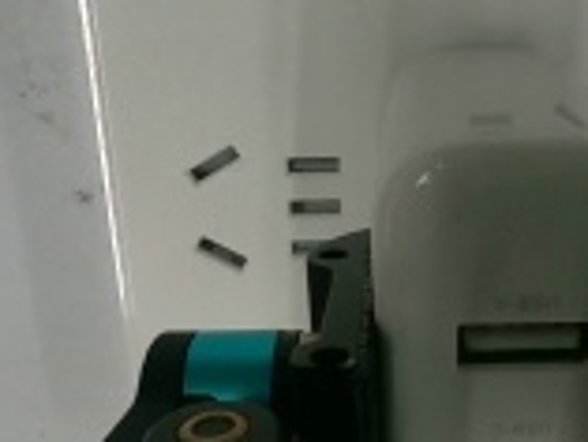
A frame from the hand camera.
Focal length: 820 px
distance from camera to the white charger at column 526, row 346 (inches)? Maybe 3.4 inches.
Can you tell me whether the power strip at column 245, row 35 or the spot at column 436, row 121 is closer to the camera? The spot at column 436, row 121, I think.
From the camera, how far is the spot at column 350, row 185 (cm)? Around 12.4 centimetres.
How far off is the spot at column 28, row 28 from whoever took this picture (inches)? It's about 5.8 inches away.
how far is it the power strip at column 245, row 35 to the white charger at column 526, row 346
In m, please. I get 0.059 metres.
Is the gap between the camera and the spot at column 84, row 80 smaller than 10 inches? Yes.
